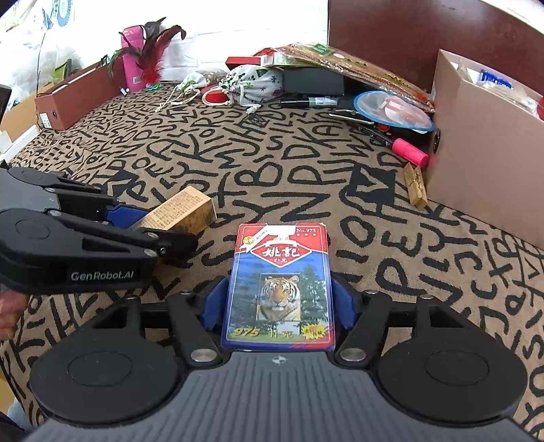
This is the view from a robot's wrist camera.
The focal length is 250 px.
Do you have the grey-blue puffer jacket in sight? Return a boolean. false
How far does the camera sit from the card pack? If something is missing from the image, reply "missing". Roughly 0.128 m from the viewpoint.
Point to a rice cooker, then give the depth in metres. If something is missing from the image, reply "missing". missing
